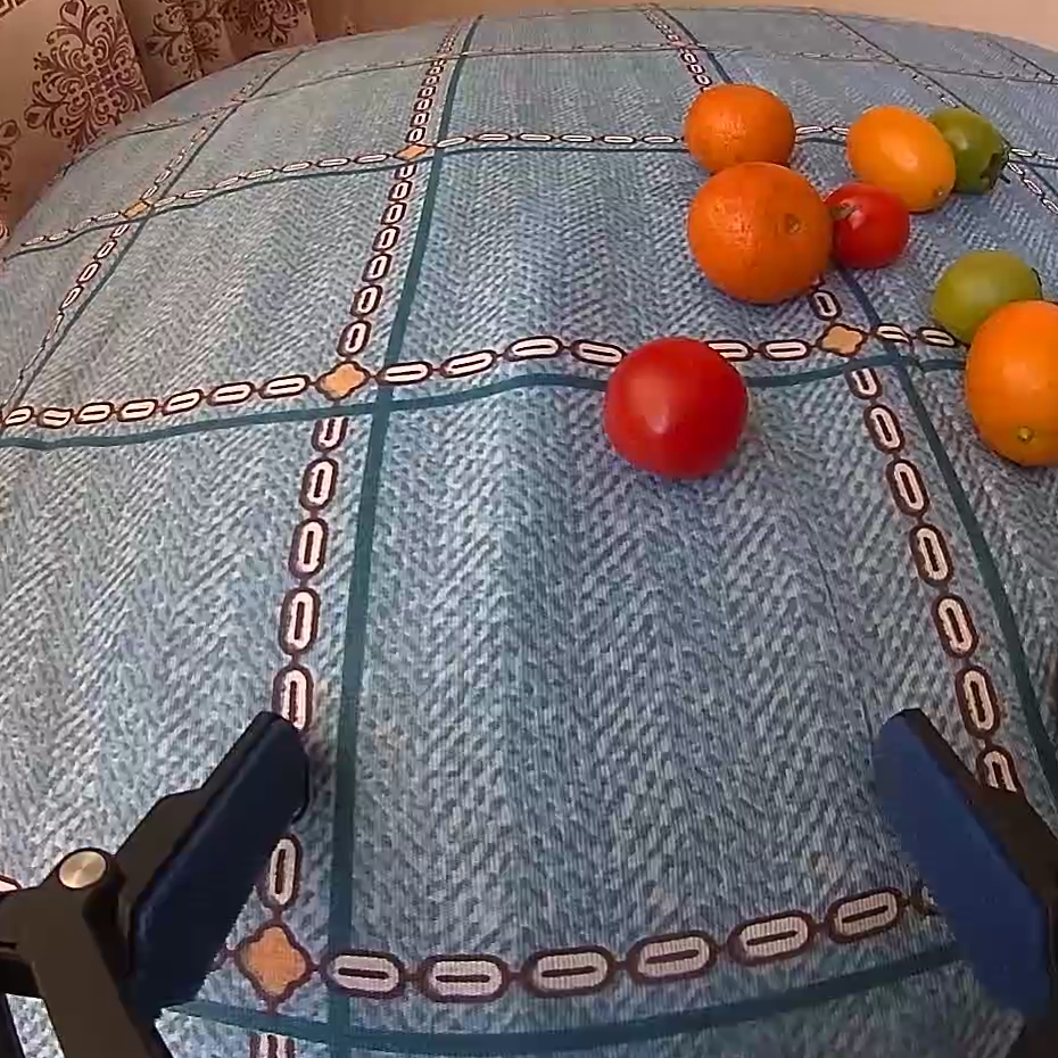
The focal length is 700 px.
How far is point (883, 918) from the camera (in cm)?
9.0
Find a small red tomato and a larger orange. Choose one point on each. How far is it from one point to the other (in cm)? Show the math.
Small red tomato: pixel (677, 406), depth ≈ 12.9 cm
Larger orange: pixel (1031, 371), depth ≈ 12.5 cm
Offset across the image ≈ 7.9 cm
Depth offset = 12.9 - 12.5 = 0.4 cm
Distance = sqrt(offset across the image^2 + depth offset^2) = sqrt(7.9^2 + 0.4^2) = 7.9 cm
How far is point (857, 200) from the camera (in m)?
0.172
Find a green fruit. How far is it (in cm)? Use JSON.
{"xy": [980, 283], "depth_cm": 15.1}
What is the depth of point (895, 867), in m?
0.095
